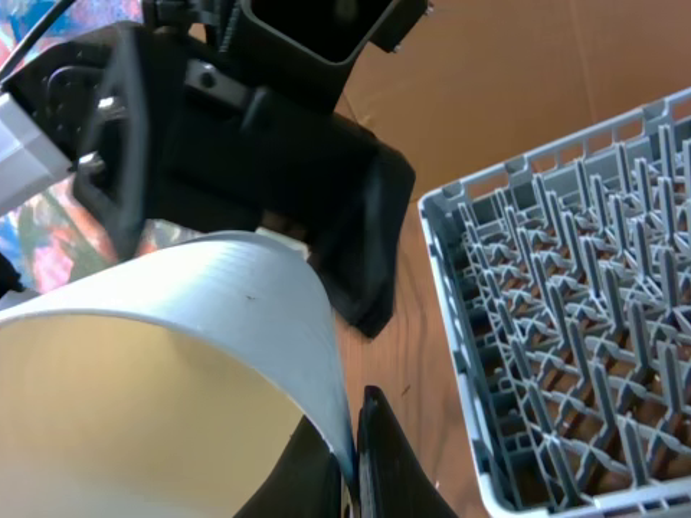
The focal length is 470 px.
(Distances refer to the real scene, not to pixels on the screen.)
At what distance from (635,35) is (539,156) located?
29.5 centimetres

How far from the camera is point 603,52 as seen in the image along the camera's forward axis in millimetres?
758

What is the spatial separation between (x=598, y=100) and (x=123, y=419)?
900 millimetres

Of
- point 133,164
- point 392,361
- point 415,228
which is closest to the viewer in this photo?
point 133,164

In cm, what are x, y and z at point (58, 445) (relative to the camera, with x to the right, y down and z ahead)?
(-6.7, 4.3, 10.8)

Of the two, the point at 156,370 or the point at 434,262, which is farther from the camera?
the point at 434,262

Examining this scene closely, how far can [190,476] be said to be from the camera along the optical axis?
0.396 feet

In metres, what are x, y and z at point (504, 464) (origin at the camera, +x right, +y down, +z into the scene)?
(0.143, 0.184, 0.418)

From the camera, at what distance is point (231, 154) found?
185mm

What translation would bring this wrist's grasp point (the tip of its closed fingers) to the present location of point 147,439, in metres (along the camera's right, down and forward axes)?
(-0.051, 0.013, 0.026)

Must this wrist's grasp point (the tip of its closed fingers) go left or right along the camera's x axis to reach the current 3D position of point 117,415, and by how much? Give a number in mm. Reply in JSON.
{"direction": "left", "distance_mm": 57}

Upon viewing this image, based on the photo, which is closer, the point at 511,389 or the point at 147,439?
the point at 147,439

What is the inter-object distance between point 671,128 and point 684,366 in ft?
1.149

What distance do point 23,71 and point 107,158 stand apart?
4.80 inches

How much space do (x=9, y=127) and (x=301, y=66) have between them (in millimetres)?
169

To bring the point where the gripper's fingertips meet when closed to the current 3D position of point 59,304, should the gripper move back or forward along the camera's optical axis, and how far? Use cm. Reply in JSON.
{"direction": "back", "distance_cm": 2.6}

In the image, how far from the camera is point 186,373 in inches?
5.04

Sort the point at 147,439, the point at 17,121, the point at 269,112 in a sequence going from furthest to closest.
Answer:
1. the point at 17,121
2. the point at 269,112
3. the point at 147,439

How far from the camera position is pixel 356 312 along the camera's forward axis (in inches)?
6.45

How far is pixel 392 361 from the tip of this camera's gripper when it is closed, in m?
0.531

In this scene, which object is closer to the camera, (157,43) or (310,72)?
(157,43)

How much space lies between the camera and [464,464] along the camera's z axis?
460mm

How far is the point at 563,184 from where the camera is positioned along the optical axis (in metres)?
0.677

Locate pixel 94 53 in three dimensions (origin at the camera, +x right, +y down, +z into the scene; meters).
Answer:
(-0.120, -0.098, 0.220)

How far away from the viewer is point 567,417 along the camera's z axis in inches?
17.19

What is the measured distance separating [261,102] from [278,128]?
0.039 ft

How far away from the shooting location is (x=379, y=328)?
159 millimetres
